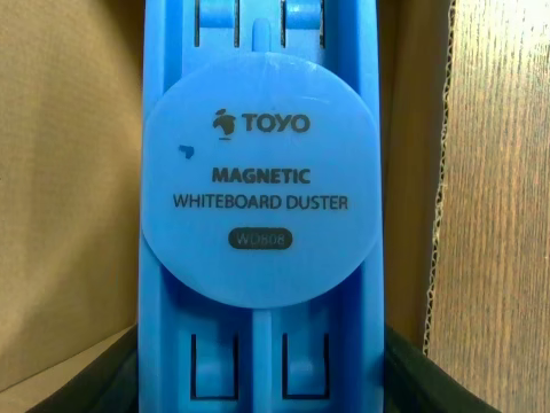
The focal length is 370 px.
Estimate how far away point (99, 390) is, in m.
0.062
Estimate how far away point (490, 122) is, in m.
0.176
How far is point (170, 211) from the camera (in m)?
0.073
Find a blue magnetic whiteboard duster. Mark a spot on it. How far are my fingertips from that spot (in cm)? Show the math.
Where the fingertips would meet: pixel (261, 339), depth ≈ 9.5 cm
Blue magnetic whiteboard duster: pixel (262, 288), depth ≈ 7.2 cm
Ahead = object depth - fingertip depth = 7.2 - 9.5 = -2.3 cm
Right of the fingertips ≈ 0.0 cm
Down from the fingertips ≈ -1.8 cm
Distance = √(ahead² + right² + down²) = √((-2.3)² + 0.0² + (-1.8)²) = 2.9 cm
